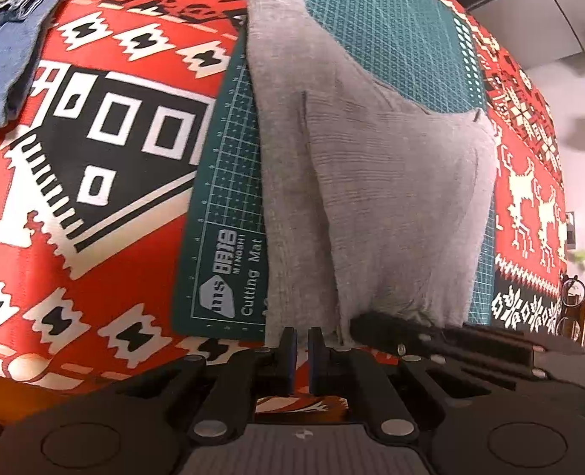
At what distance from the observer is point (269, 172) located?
0.17m

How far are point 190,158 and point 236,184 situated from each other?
0.096 feet

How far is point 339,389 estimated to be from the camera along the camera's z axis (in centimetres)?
9.0

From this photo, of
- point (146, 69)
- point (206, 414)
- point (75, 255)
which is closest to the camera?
point (206, 414)

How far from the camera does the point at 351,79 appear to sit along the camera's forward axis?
193mm

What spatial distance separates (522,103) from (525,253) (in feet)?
0.88

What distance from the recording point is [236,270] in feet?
0.55

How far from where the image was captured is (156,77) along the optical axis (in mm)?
155

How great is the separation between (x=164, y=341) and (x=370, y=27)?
0.29 m

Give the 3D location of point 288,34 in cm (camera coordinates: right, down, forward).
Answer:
(-0.4, -13.1, 17.3)

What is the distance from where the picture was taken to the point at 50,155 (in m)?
0.13

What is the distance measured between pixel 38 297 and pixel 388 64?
0.992ft

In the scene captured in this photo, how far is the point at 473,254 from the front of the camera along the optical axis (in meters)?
0.24

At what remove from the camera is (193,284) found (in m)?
0.16

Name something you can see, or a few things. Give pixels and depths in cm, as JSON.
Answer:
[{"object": "cutting mat", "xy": [228, 229], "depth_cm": 16.7}]

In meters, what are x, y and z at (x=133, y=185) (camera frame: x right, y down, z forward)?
(-0.082, -0.028, 0.147)

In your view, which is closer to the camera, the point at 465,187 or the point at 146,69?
the point at 146,69

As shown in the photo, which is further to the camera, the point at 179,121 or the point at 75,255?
the point at 179,121
